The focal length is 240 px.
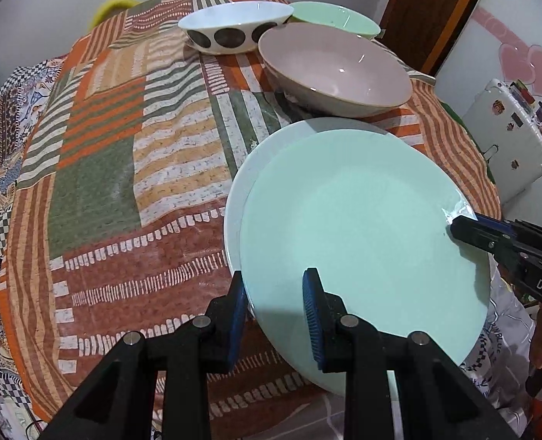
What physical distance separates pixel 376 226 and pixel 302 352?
94 millimetres

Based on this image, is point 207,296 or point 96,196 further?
point 96,196

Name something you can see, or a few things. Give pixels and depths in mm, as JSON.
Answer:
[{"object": "striped-cloth worktop", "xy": [123, 183], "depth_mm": 177}, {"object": "mint plate", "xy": [362, 232], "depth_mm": 143}]

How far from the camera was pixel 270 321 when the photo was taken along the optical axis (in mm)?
102

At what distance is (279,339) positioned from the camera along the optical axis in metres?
0.099

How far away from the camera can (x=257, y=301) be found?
0.343 feet

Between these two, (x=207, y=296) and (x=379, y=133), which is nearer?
(x=207, y=296)

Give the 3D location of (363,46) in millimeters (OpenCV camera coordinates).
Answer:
(108, -205, 209)

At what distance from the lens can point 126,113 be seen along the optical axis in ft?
0.680

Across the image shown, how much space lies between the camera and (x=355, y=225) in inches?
5.69

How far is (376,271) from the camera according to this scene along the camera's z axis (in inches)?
5.29

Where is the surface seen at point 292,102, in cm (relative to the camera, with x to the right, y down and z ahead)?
(2.0, -11.2, 20.7)

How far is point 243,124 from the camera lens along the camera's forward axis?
0.628 ft

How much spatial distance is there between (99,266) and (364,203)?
20.8 centimetres

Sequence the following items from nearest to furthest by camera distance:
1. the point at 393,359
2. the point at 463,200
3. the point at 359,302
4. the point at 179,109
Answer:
the point at 393,359
the point at 359,302
the point at 463,200
the point at 179,109

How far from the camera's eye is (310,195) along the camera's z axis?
143mm

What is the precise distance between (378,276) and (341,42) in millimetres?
258

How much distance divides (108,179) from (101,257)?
7.2 cm
